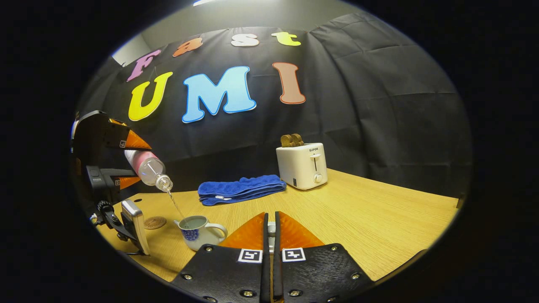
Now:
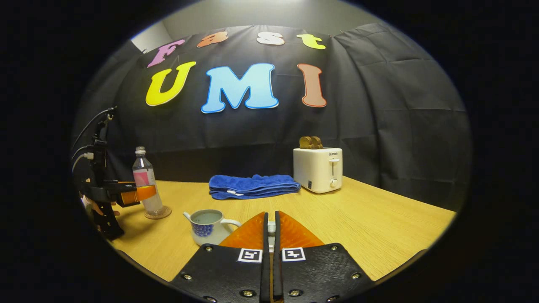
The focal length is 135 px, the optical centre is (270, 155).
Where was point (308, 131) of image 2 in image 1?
[290, 129]
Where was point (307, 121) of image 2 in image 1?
[287, 119]
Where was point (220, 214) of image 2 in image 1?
[205, 219]
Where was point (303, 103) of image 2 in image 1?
[282, 102]
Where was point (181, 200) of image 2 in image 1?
[173, 209]
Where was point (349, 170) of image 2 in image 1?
[336, 163]
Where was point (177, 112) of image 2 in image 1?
[160, 124]
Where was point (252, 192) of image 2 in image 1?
[239, 195]
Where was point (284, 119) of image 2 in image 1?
[263, 120]
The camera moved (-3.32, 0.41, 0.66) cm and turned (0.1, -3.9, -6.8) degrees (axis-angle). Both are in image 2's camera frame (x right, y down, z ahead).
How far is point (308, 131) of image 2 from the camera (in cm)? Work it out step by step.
Same point in image 1: (290, 129)
Lens distortion: small
Corrected for the turn = (290, 129) rotated by (-0.1, 3.9, 6.8) degrees = (302, 132)
Shift in x = 302 - 308 = -6 px, too small to triangulate
Depth by eye ≈ 64.7 cm
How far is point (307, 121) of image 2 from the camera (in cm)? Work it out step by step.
Same point in image 1: (287, 119)
Lens distortion: too large to triangulate
Depth by eye ≈ 64.2 cm
